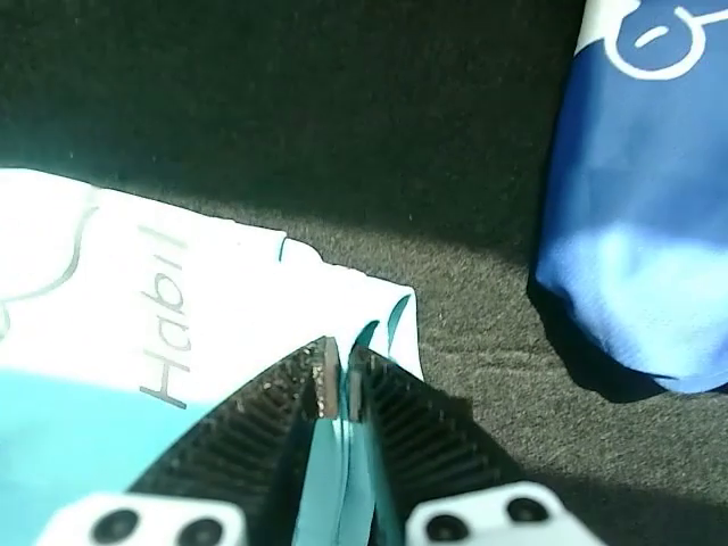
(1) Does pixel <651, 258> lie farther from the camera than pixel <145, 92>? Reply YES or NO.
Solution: NO.
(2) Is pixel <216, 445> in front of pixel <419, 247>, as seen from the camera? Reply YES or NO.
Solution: YES.
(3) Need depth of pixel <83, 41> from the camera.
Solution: Roughly 7.3 inches from the viewpoint.
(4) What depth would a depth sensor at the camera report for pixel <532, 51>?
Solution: Depth: 7.2 inches.
